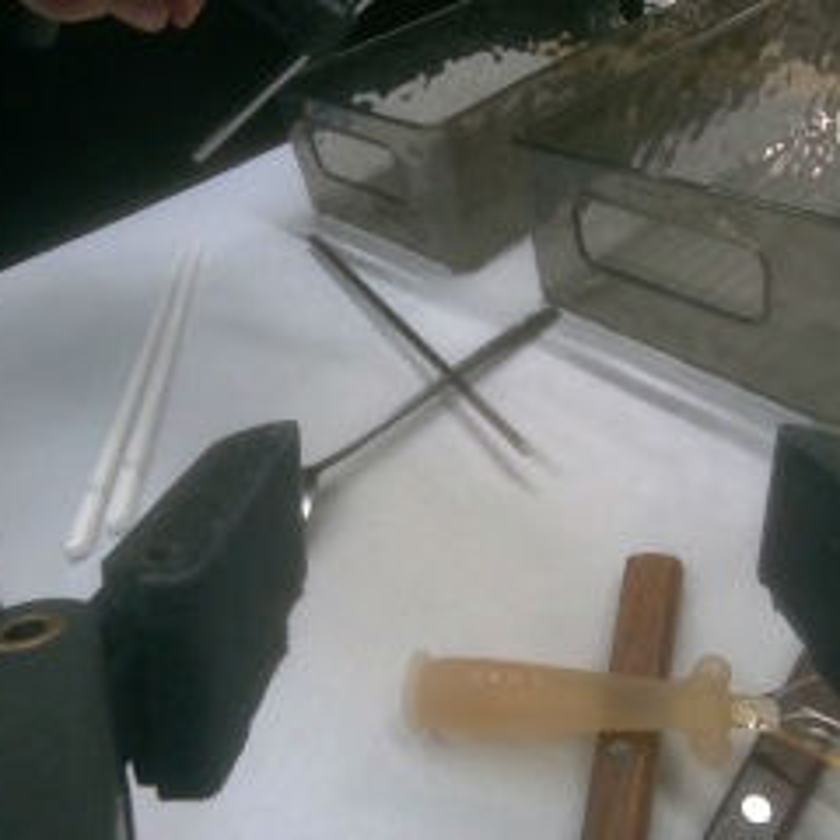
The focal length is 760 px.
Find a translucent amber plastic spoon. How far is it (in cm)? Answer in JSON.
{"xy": [467, 694], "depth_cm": 18.8}
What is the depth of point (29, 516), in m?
0.303
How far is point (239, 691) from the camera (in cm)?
7.6
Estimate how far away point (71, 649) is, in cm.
6.1
